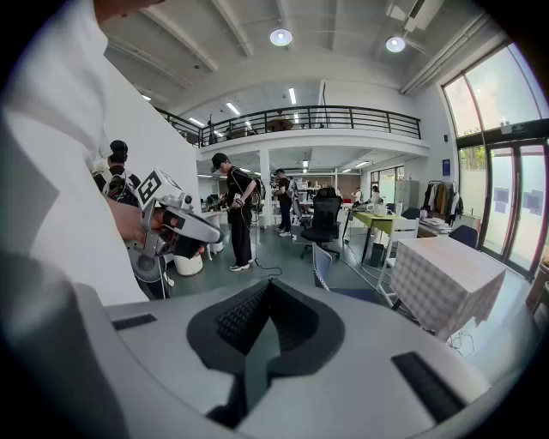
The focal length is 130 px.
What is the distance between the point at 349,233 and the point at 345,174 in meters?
3.38

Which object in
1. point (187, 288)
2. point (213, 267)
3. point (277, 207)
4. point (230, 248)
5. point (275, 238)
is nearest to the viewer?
point (187, 288)

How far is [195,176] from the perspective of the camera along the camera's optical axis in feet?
7.79

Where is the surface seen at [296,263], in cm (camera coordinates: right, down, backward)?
(36.8, 73.6, -198.1)

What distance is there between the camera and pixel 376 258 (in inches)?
63.05

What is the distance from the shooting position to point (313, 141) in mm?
3205

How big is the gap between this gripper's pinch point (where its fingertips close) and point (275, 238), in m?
3.02

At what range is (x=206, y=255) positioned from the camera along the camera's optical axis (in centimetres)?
228.1

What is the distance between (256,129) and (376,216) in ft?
13.88

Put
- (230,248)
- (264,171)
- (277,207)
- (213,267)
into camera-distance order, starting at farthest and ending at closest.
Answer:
(277,207) → (264,171) → (230,248) → (213,267)

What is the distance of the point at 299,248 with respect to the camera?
2512 mm

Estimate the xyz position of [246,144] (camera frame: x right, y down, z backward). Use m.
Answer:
(-0.834, -2.297, -3.720)

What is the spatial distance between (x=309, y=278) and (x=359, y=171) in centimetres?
564.7

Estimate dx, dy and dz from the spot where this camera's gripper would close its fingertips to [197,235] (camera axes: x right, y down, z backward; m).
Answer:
(-0.108, -0.026, -0.075)

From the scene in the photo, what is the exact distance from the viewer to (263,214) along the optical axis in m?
4.05

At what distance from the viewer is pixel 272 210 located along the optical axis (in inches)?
170.00

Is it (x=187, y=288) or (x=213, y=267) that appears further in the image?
(x=213, y=267)

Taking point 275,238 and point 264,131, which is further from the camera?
point 264,131

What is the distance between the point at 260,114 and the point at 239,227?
399.6 centimetres

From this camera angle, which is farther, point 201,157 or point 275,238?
point 201,157

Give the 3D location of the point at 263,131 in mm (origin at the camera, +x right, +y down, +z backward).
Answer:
(-326, -2979, -4010)

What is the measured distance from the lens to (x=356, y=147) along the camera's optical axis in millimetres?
3078

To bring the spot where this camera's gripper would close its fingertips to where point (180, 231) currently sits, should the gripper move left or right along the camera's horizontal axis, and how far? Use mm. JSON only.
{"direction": "left", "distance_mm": 138}

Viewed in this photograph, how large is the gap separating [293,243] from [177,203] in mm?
2690

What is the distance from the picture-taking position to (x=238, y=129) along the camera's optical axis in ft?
13.48

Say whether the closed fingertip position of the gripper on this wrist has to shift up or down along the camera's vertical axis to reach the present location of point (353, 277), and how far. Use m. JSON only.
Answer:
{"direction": "down", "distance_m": 0.752}

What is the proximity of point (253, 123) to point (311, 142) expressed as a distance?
216.8 cm
